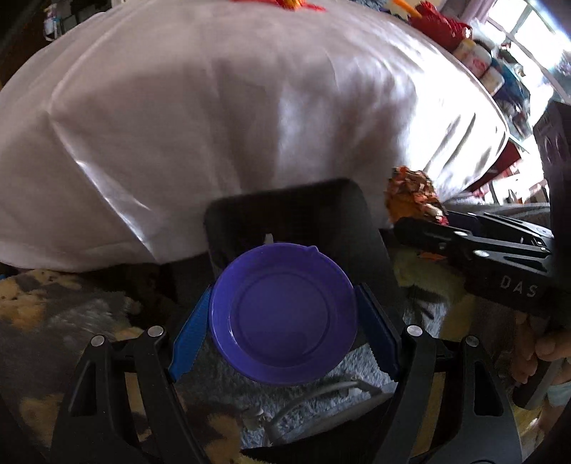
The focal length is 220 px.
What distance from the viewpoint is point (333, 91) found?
131 mm

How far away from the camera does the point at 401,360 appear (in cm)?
6.1

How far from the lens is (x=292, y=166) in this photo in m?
0.206

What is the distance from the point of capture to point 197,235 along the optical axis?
0.255 metres

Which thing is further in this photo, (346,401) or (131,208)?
(346,401)

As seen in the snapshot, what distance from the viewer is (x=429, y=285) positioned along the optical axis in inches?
12.31

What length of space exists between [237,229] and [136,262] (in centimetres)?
16.2

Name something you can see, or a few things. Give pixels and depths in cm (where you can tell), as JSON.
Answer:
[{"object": "mottled shaggy rug", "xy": [71, 321]}, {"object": "purple plastic plate", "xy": [283, 314], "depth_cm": 11.1}, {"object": "wrapper", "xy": [414, 196], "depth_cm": 12.6}, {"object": "black bin", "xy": [285, 207], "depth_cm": 23.6}]

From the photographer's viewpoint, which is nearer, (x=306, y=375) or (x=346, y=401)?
(x=306, y=375)

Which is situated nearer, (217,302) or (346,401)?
(217,302)

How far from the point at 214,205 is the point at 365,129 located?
0.541 feet

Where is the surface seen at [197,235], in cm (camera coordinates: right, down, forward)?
(-11.0, 0.7, 25.5)

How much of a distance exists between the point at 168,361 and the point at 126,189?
0.526 ft

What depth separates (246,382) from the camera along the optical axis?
1.137ft

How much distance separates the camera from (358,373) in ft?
1.289

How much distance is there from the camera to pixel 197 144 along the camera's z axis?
145 mm

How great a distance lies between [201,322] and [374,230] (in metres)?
0.221

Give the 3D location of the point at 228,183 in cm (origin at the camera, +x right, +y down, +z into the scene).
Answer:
(-5.6, -4.5, 20.3)
